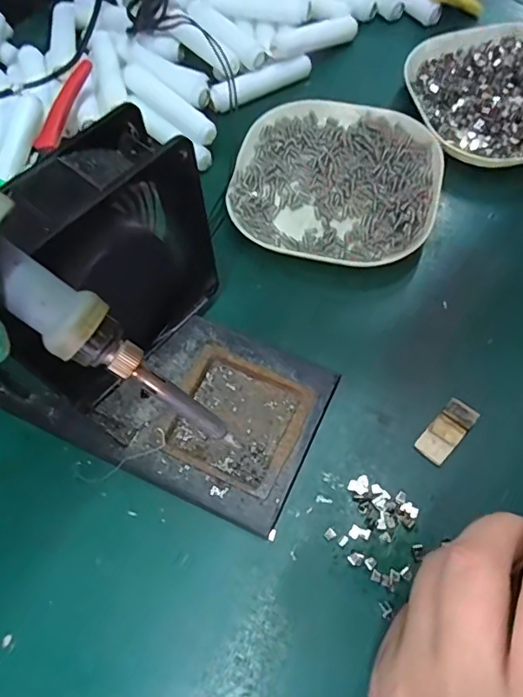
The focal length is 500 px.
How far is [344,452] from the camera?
0.949ft

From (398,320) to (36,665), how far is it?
0.280 meters

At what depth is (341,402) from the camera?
0.302 metres

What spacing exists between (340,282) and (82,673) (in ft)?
0.872

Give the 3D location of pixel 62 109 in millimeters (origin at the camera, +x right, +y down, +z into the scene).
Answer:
(-149, -178, 383)

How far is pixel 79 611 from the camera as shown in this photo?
25.8cm

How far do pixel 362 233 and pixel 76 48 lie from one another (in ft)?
0.969

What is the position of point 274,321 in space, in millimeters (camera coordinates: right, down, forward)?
(8, -18, 338)

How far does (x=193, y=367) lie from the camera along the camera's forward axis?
0.304 meters

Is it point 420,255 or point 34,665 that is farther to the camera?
point 420,255

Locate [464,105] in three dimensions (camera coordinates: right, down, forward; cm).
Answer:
(15.6, -18.6, 39.1)

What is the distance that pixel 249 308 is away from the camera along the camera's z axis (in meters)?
0.340

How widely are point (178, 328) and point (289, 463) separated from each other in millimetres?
109

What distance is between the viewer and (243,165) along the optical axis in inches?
14.52

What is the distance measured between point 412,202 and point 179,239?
0.171 meters

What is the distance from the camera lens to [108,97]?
0.402 m

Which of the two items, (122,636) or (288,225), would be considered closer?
(122,636)

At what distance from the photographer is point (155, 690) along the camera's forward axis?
0.789 ft

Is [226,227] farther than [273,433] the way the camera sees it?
Yes

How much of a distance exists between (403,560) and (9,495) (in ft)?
0.727

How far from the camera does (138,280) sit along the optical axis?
0.883ft
